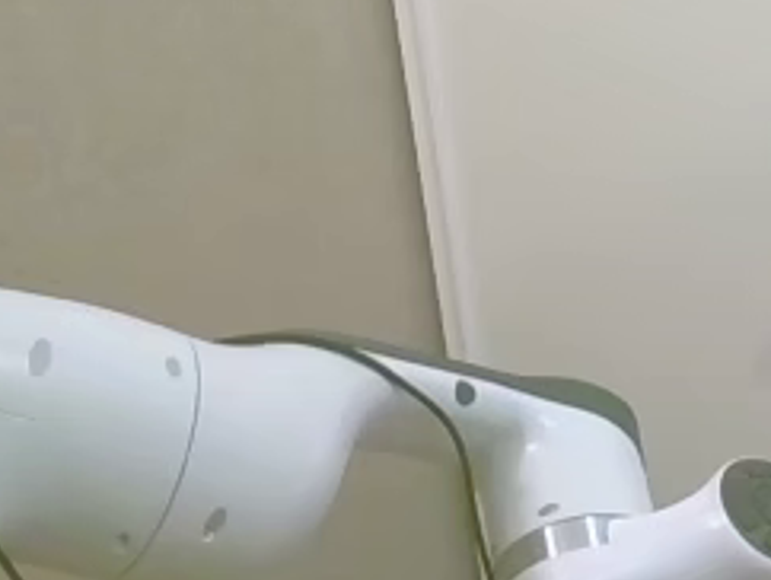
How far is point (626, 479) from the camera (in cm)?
68.4
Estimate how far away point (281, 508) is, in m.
0.50
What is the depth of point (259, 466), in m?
0.49
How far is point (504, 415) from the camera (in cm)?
67.6
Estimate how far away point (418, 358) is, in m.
0.64
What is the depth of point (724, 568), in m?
0.64
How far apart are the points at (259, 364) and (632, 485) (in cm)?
24.0
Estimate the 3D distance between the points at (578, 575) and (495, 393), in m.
0.11
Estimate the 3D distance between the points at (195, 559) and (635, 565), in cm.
23.7
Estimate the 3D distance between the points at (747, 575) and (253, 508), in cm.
26.5
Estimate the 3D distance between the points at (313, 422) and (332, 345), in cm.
8.4
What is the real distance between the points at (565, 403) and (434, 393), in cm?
9.0
